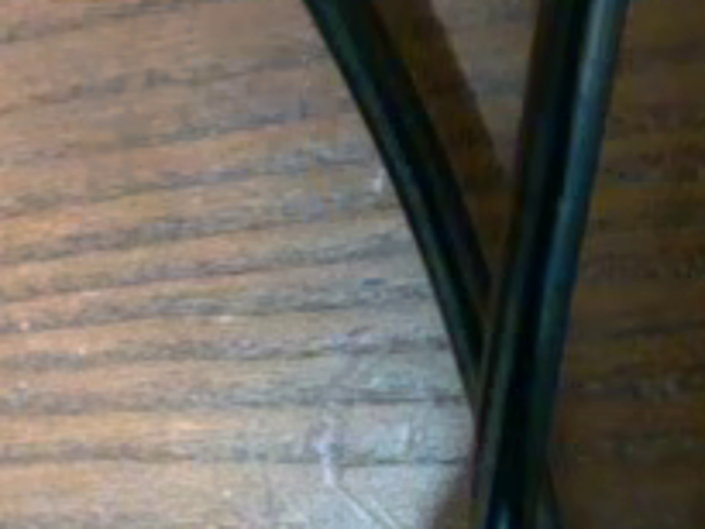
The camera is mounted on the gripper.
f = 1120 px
### Which of these two is further from the camera: pixel (12,273), pixel (462,70)?
pixel (12,273)

### Quick one: depth of pixel (352,159)?
89 millimeters

### Could you estimate how far pixel (18,482) is from the camera?
112 millimeters

### depth from camera for pixel (362,455)
95 millimeters

### Pixel (352,159) and pixel (12,273): distance?
36 millimeters

### How far away from the viewer does pixel (56,200) sit?
102 millimeters

